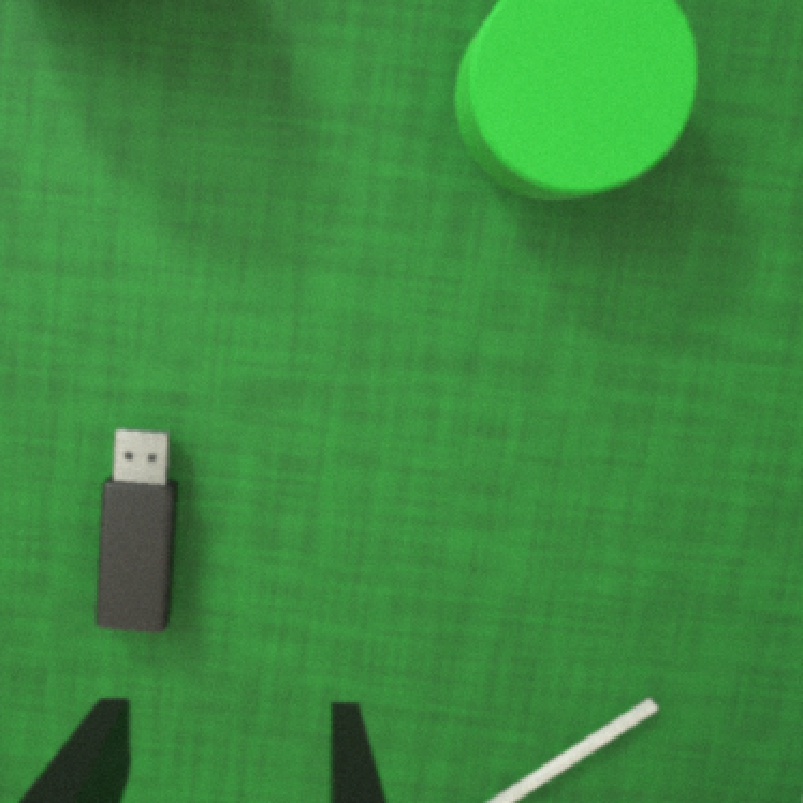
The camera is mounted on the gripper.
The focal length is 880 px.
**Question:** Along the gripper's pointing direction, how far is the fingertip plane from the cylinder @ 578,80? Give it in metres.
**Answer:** about 0.064 metres

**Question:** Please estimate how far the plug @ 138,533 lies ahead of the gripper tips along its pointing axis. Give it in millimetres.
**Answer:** about 78 millimetres

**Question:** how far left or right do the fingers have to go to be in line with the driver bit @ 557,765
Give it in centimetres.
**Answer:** 7.0 centimetres to the right

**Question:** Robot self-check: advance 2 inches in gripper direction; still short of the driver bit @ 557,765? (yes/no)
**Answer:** yes

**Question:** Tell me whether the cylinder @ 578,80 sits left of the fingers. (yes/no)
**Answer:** no

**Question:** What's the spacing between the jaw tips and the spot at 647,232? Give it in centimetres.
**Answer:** about 14.1 centimetres

